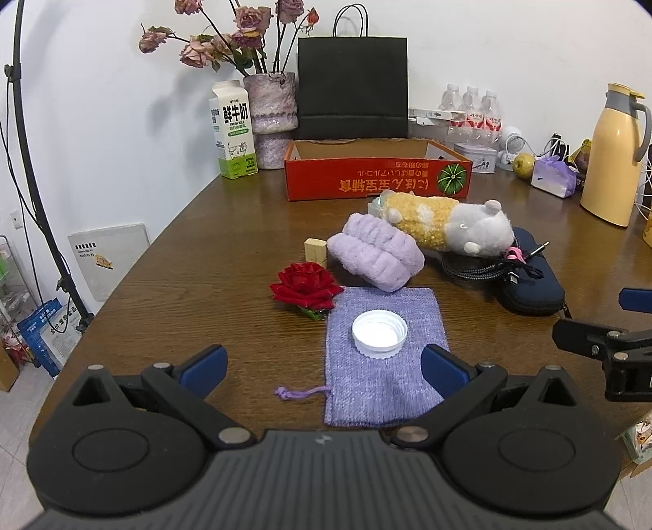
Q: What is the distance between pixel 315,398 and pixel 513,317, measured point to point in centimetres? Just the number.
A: 19.6
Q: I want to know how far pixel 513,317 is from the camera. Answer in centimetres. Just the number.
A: 24.5
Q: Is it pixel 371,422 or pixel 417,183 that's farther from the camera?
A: pixel 417,183
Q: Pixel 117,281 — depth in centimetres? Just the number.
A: 101.8
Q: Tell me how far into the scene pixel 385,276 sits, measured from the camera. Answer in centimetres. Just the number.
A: 25.7
